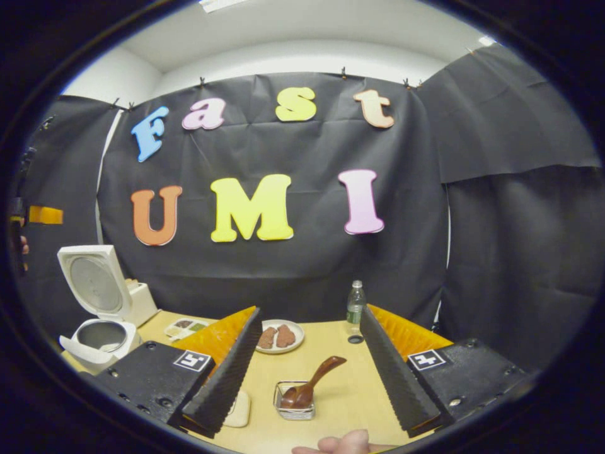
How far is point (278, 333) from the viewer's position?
59.9 cm

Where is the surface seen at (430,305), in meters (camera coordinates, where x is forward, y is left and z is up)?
(0.811, -0.651, -0.451)

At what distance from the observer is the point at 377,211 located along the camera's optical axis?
849mm

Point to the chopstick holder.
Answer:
(295,407)

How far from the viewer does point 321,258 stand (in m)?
0.820

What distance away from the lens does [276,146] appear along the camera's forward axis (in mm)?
877

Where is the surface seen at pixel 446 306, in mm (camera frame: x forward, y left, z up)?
(754, -720, -451)

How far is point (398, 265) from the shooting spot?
2.718 ft

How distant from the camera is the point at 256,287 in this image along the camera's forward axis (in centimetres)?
80.7

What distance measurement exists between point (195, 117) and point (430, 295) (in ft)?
5.229

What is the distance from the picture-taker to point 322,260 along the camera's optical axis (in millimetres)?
819

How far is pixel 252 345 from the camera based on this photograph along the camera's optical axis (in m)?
0.108

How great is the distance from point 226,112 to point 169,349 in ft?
3.700

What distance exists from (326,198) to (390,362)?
2.693ft

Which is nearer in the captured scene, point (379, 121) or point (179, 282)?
point (179, 282)

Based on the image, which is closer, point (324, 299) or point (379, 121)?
point (324, 299)

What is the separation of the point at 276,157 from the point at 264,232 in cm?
38.9

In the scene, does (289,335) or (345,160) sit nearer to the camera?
(289,335)
